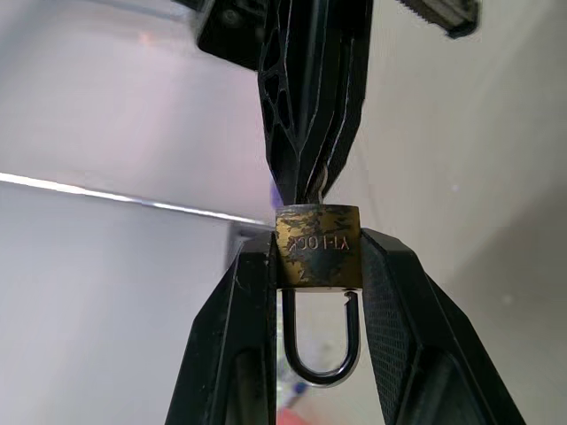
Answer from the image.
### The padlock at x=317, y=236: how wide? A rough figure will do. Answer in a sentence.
Edge to edge, the padlock at x=317, y=236 spans 0.02 metres.

